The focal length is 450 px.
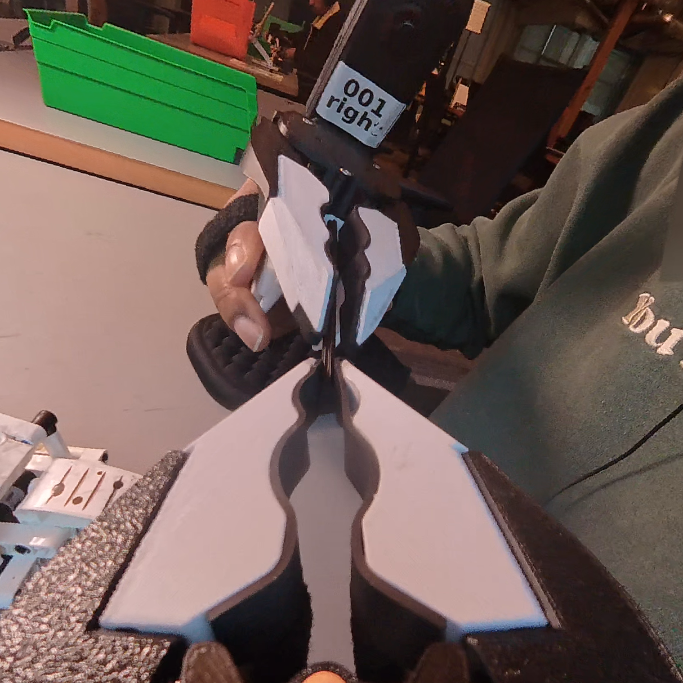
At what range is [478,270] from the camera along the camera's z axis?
434 mm

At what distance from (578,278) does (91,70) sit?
27.27 inches

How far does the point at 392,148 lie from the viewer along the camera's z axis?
4.814 m

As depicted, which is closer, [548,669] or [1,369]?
[548,669]

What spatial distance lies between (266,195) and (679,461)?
0.196 m

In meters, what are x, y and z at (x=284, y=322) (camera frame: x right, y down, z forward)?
(-0.032, -0.008, 0.258)

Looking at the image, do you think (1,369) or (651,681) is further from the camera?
(1,369)

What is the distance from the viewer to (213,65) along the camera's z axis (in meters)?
0.859

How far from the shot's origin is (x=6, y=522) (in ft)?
0.507

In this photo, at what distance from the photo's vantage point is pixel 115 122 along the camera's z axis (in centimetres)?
71.1

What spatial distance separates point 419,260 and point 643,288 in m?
0.187

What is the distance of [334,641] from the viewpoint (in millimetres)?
201

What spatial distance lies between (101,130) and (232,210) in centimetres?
57.2

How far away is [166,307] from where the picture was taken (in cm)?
41.4

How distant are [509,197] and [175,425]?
10.078 feet

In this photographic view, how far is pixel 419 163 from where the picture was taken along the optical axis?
4782mm

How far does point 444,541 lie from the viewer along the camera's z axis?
7.2 cm

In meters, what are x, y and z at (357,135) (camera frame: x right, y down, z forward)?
(0.009, -0.110, 0.273)

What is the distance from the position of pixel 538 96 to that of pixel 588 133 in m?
0.928

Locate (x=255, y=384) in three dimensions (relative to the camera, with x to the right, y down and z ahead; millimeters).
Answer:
(-62, 34, 328)
